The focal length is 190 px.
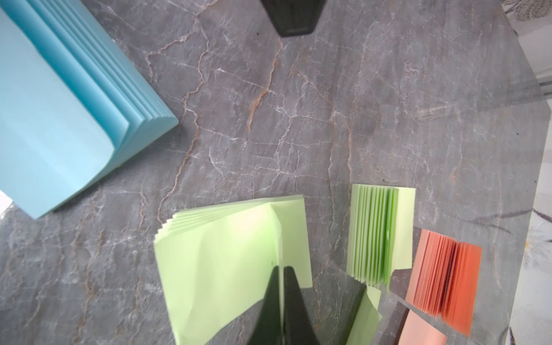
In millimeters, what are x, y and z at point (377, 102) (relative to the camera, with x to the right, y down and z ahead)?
(99, -62, 200)

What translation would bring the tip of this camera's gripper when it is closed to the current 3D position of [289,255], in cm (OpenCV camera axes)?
(0.6, 1.3, 5.5)

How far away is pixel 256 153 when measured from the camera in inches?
5.74

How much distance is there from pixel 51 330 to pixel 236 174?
0.396 ft

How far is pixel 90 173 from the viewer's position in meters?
0.09

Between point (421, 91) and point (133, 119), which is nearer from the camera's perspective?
point (133, 119)

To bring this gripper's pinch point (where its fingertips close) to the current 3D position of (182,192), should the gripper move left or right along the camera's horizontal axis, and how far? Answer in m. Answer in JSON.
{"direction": "left", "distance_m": 0.064}

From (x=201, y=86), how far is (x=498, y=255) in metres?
0.51

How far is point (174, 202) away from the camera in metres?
0.12

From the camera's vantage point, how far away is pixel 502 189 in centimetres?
33.3

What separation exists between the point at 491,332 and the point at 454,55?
1.357 ft

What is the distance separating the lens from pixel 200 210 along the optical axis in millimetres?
126

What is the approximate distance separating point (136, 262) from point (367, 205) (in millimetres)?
170

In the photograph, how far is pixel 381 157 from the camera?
8.01 inches

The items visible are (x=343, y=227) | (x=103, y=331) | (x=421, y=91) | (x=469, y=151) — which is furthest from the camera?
(x=469, y=151)

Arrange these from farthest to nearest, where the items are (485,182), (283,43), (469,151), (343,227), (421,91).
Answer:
(485,182), (469,151), (421,91), (343,227), (283,43)

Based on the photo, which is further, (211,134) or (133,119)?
(211,134)

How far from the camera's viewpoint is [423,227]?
23.7cm

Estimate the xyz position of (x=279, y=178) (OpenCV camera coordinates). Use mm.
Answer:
(-1, 8, 154)

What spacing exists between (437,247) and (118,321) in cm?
28.4

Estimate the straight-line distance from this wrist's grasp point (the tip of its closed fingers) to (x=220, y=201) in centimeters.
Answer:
6.5

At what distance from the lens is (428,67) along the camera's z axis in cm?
23.6

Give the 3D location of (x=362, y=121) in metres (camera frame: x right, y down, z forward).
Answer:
(0.079, -0.042, 0.191)

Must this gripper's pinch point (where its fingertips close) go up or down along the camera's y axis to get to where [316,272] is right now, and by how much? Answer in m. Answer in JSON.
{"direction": "down", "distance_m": 0.035}

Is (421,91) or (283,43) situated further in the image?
(421,91)

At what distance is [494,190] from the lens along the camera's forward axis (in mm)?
321

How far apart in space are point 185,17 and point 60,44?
0.246 feet
